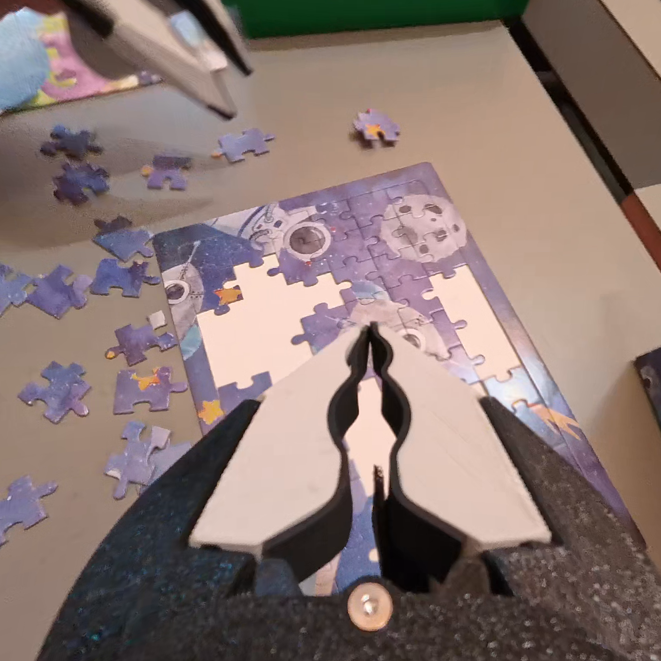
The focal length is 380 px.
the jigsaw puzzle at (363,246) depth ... 277 millimetres
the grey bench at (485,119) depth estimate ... 323 millimetres
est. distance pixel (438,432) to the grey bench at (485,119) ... 332 millimetres
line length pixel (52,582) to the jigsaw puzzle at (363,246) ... 262 millimetres
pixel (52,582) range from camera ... 200 millimetres
